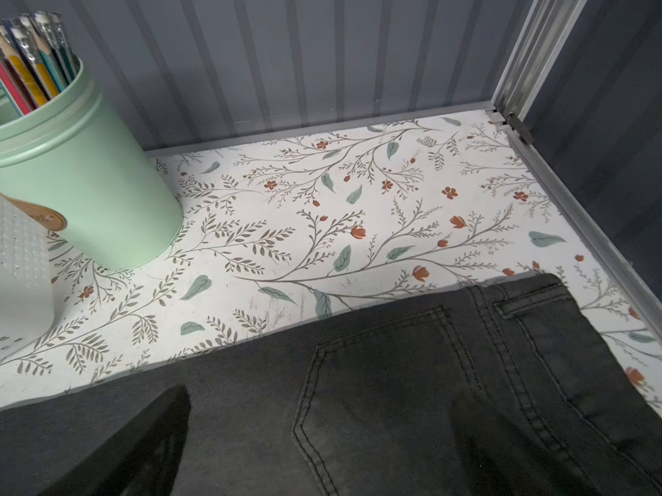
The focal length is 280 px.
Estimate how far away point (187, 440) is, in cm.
21.1
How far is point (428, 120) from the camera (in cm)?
40.9
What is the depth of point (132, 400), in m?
0.23
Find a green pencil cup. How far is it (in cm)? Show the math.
Location: (63, 159)
Edges: (24, 211), (104, 100)
Size in the image = √((104 - 24)² + (211 - 100)²) = 137 px
True size ≈ 10.3 cm
Distance from the camera = focal length · true size / size in the image = 280 · 10.3 / 137 = 21.1 cm
